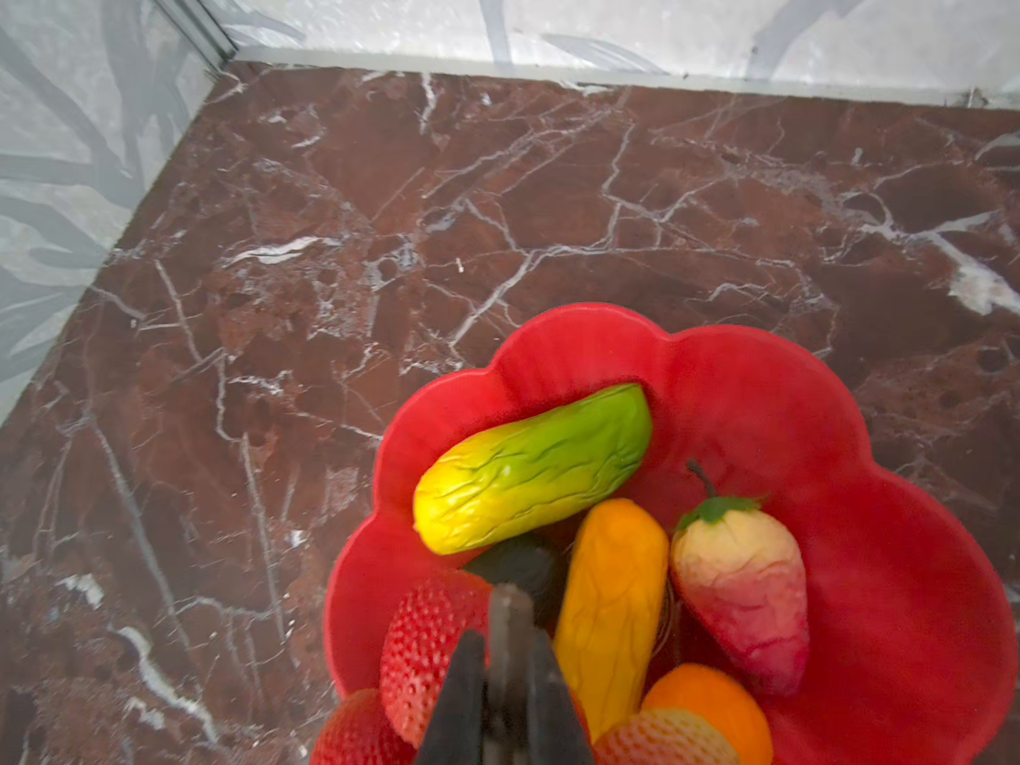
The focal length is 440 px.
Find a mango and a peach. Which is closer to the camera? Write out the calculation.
Mango: pixel (532, 466), depth ≈ 20.3 cm
Peach: pixel (742, 579), depth ≈ 16.9 cm
Comparison: 16.9 < 20.3
Answer: peach
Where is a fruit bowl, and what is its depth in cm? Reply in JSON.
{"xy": [906, 545], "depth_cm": 16.2}
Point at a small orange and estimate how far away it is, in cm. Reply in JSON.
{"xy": [712, 702], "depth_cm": 16.5}
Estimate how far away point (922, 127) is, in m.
0.245
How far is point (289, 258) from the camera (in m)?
0.371
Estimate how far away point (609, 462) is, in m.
0.204
